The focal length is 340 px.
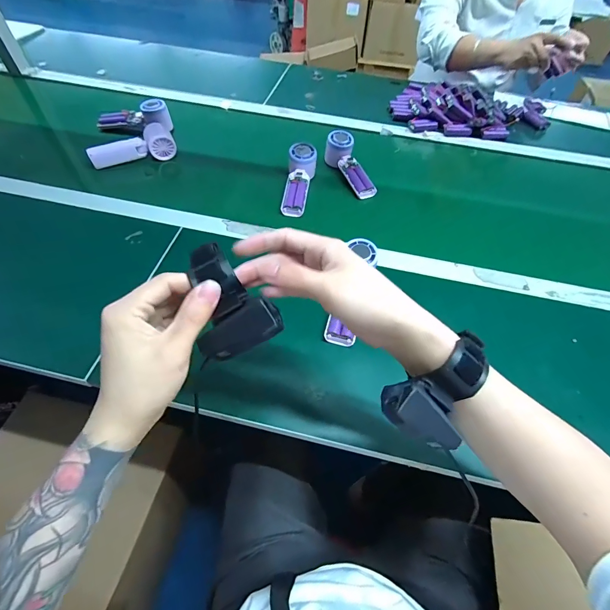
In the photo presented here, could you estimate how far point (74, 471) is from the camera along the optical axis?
23.9 cm

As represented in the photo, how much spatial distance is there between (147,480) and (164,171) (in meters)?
0.66

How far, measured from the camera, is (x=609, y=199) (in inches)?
30.83

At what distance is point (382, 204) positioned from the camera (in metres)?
0.79

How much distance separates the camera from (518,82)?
104.9 cm

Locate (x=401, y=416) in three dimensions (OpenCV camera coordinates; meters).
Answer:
(0.072, 0.083, 0.251)

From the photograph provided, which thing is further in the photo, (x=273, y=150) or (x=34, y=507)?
(x=273, y=150)

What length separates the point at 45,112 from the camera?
945 mm

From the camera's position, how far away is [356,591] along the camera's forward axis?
385 millimetres

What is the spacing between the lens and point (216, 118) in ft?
2.77

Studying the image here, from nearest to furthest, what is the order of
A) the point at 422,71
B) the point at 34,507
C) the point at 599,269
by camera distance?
the point at 34,507 < the point at 599,269 < the point at 422,71

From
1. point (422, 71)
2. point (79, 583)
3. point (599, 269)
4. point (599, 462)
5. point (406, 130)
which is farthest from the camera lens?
point (422, 71)

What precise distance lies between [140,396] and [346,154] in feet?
2.06

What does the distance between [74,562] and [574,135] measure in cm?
119.6

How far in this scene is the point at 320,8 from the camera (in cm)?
207.3

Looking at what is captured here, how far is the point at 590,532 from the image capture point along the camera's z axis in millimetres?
253

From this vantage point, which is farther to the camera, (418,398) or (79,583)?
(79,583)

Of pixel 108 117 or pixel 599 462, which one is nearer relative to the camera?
pixel 599 462

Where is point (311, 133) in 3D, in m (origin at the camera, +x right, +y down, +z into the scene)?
(0.016, -0.425, 0.831)

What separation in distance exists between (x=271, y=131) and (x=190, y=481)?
887 millimetres

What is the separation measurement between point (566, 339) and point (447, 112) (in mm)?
605

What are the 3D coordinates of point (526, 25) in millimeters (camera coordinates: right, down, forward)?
(606, -765, 918)

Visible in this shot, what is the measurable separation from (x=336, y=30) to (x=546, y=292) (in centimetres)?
234.7
